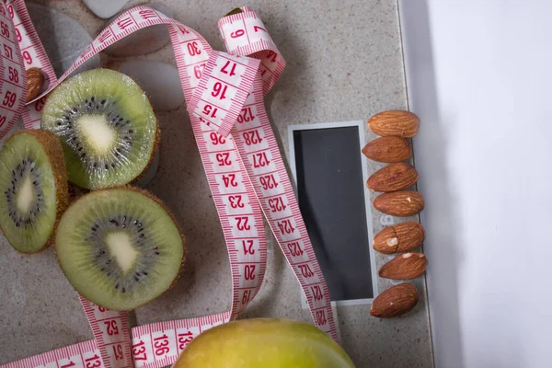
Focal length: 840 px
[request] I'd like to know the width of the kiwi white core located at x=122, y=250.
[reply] 0.4 inches
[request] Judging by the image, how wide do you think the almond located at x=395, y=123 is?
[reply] 0.4 inches
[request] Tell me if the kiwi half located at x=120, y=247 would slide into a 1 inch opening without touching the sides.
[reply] no
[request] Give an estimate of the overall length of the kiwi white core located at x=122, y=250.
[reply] 0.7 inches
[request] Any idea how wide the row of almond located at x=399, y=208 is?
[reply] 0.8 inches
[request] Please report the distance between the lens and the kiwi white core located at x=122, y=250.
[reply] 13.8 inches
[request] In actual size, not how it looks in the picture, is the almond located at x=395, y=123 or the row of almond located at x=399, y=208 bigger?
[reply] the row of almond
